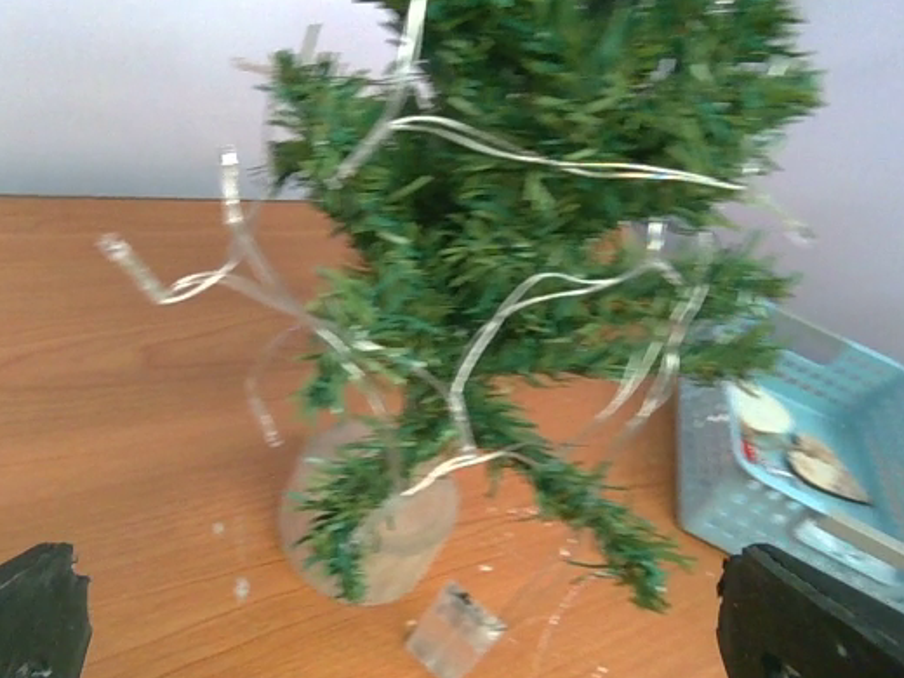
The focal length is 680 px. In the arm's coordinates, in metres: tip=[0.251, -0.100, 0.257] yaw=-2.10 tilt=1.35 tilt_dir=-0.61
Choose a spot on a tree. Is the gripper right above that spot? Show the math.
Tree: pixel (541, 185)
Going straight down, the gripper lands: below the image
Offset right in the image ≈ 0.044 m
Offset up in the image ≈ 0.144 m
Image right, in the arm's axes = (cos(yaw), sin(yaw)) = (cos(-2.10), sin(-2.10)) = (-0.505, -0.863)
Image up, in the arm's axes = (-sin(yaw), cos(yaw)) = (0.863, -0.505)
Move = offset right · image right + offset up · image up = 0.044 · (-0.505, -0.863) + 0.144 · (0.863, -0.505) = (0.102, -0.111) m
New position = tip + move = (0.251, -0.100) + (0.102, -0.111) = (0.353, -0.211) m
Length of the move = √(0.102² + (-0.111)²) = 0.151 m
Lined up (within 0.02 m)? 0.151 ≥ 0.02, so no
